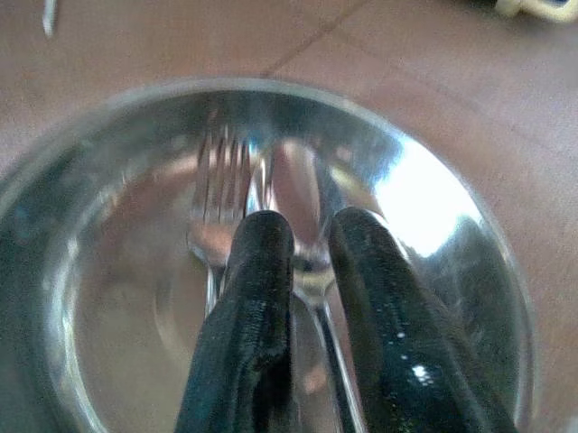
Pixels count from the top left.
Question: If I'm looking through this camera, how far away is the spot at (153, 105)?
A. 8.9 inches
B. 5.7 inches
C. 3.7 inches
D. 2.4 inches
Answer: B.

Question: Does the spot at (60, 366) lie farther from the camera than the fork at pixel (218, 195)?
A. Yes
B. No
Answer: B.

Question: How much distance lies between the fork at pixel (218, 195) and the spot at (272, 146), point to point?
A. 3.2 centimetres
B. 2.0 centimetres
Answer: A.

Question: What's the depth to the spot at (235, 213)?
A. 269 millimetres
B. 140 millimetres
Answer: B.

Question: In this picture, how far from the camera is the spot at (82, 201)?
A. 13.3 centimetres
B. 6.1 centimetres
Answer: A.

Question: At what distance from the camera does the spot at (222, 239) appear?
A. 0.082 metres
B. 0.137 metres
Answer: B.

